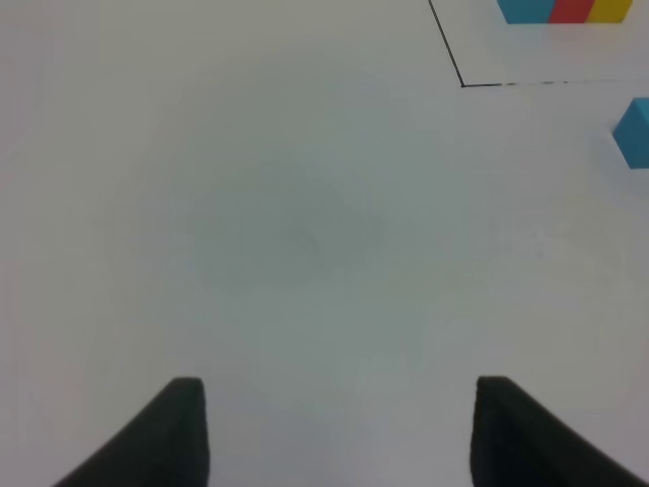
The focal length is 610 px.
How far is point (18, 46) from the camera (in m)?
0.533
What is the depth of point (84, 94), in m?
0.504
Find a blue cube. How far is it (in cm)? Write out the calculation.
Location: (635, 133)
Opposite edges: (630, 102), (630, 168)
Apparent size = 168 - 102 = 66 px
True size ≈ 5.2 cm
Depth = focal length * true size / apparent size = 610 * 5.2 / 66 = 48.1 cm
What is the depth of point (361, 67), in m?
0.553
